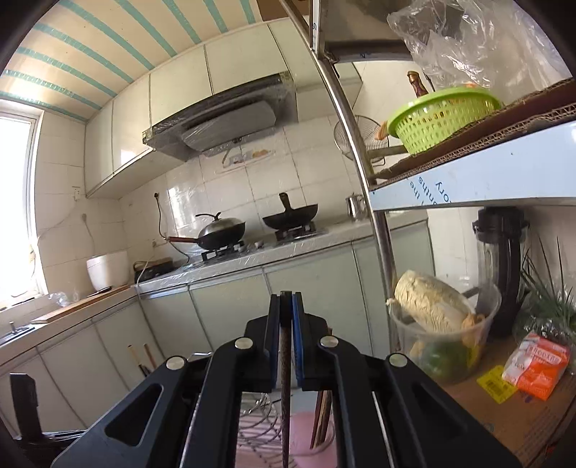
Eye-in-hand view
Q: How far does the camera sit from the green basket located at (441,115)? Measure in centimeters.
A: It's about 19 centimeters away.
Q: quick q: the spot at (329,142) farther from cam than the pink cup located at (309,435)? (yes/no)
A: yes
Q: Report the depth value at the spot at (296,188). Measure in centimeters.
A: Roughly 145 centimeters from the viewpoint.
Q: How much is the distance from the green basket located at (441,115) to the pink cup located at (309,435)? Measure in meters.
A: Roughly 0.42 meters in a straight line.
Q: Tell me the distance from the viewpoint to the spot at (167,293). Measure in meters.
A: It's roughly 1.01 meters from the lens.
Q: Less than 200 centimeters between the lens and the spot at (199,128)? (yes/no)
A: yes
